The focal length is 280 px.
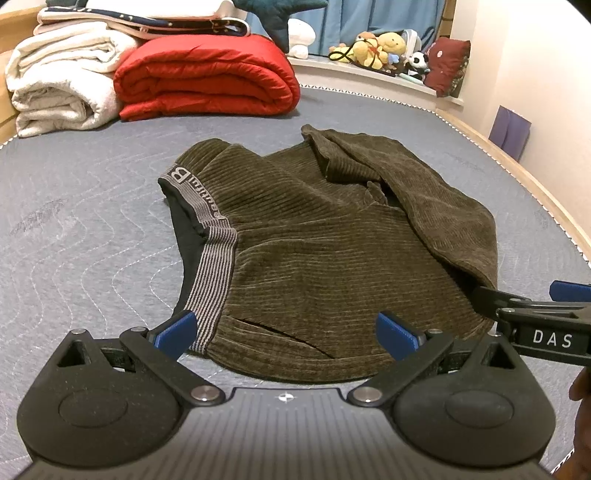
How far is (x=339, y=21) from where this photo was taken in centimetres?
139.3

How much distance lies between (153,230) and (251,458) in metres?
0.382

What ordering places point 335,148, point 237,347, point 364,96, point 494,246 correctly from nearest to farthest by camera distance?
point 237,347
point 494,246
point 335,148
point 364,96

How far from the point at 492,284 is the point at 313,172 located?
381 mm

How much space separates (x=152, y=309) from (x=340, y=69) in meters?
1.358

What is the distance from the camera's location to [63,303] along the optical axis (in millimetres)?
248

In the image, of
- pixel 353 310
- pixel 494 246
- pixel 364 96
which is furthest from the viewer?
pixel 364 96

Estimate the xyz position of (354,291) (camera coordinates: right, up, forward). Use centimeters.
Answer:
(7.6, -5.2, 31.2)

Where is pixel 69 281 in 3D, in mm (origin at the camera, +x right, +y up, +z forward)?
(-289, -45, 273)

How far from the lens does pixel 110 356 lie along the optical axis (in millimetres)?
76

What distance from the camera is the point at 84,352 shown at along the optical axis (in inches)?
2.71

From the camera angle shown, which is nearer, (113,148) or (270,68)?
(113,148)

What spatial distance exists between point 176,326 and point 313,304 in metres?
0.194

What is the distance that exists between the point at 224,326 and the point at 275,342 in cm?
5.2

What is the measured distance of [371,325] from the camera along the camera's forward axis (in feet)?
0.919

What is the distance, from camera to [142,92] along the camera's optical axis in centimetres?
67.3

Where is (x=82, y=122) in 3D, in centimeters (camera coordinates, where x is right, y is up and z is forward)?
(-69.2, 41.9, 65.5)

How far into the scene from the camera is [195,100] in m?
0.720

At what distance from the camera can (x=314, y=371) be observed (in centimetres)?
23.7

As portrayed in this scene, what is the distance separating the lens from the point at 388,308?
29.7 cm

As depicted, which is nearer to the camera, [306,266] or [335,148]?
[306,266]

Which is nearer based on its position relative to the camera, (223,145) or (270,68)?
(223,145)

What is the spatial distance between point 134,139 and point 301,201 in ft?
1.738
